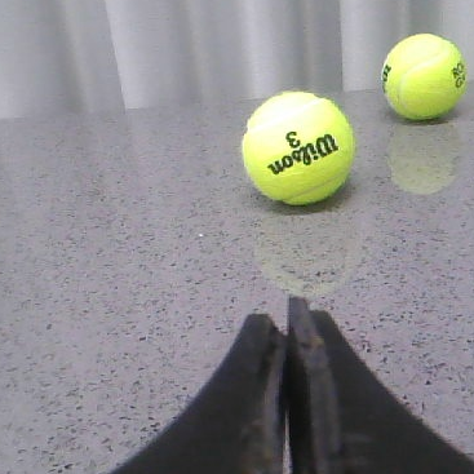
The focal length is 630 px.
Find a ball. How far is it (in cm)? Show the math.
Location: (298, 145)
Edge pixels: (243, 134), (353, 162)
Span in pixels = √((353 − 243)² + (162 − 134)²) = 114 px
Real span ≈ 6.8 cm
Distance from the camera = focal length × real span ÷ span in pixels = 630 × 6.8 ÷ 114 = 37.6 cm
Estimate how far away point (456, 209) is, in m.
0.36
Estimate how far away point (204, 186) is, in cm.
44.4
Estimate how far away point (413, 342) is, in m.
0.25
